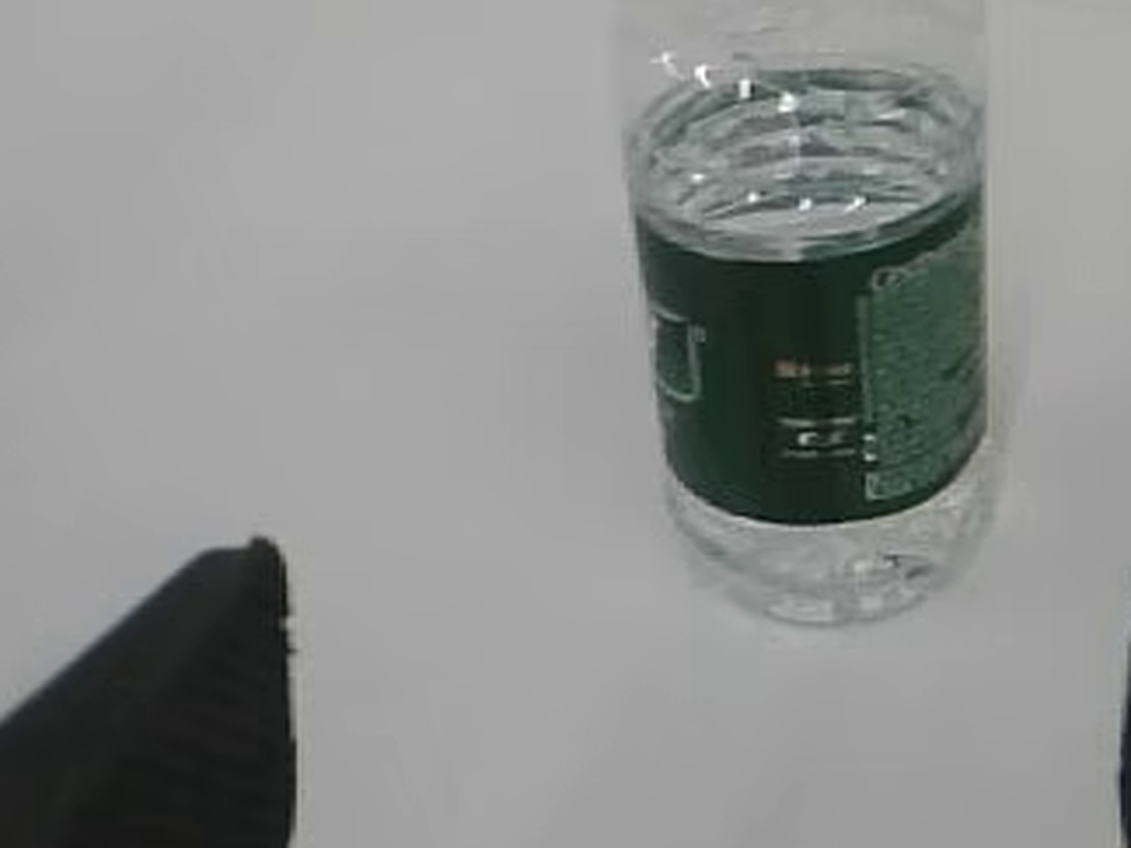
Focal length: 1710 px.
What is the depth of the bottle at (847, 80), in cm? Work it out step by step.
True size ≈ 5.7 cm
Endpoints: (623, 94), (982, 72)
Size in pixels = √((982 − 623)² + (94 − 72)²) = 360 px
Depth = focal length × true size / size in pixels = 1710 × 5.7 / 360 = 27.1 cm
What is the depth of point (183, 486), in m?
0.349
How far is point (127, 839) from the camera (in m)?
0.091
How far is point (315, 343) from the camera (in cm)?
38.7
